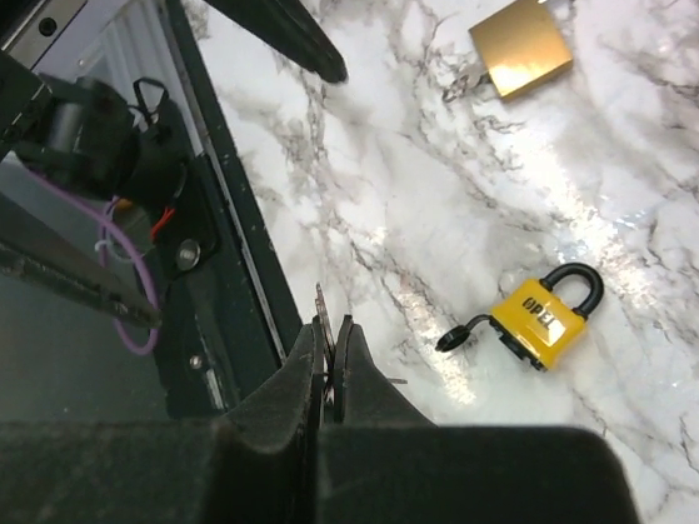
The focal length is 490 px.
### Which one's nearer, the small yellow-and-black padlock @ column 543, row 318 or the plain brass padlock @ column 522, row 44?
The nearer one is the small yellow-and-black padlock.

### Compute the depth of the point at column 350, row 143 in camera coordinates. Use meters.
0.408 m from the camera.

### Which is closest to the camera between the point at column 548, row 118 and the point at column 638, row 329?
The point at column 638, row 329 sits closer.

### Could you estimate how far the point at column 131, row 328 is from the camera in meters?
Its depth is about 0.486 m.

